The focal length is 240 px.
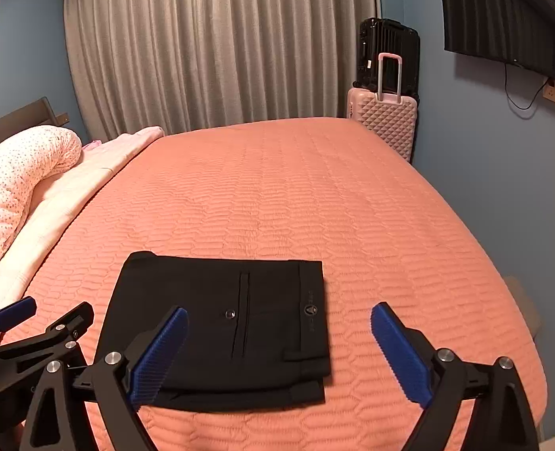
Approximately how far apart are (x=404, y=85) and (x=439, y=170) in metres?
0.560

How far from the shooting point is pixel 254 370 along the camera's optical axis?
0.802 feet

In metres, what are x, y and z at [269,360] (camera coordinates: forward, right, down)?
(0.254, -0.010, 0.156)

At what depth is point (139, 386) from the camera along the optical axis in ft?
0.197

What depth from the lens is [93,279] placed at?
408 millimetres

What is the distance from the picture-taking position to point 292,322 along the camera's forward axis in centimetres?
29.2

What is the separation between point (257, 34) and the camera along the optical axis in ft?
4.113

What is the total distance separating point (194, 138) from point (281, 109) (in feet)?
2.594

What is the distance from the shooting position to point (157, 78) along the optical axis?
1399mm

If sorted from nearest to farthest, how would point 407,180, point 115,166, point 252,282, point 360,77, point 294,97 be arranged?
point 252,282 < point 407,180 < point 115,166 < point 360,77 < point 294,97

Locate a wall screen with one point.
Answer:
(517, 22)

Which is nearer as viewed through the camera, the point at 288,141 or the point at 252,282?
the point at 252,282

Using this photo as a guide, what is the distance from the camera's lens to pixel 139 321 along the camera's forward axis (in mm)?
298

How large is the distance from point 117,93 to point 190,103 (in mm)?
661

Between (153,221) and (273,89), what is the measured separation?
1389 millimetres

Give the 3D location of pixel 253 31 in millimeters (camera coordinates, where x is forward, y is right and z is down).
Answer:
(1250, -164, -1287)

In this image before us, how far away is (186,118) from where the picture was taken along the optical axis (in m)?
1.619

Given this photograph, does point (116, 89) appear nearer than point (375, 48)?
No
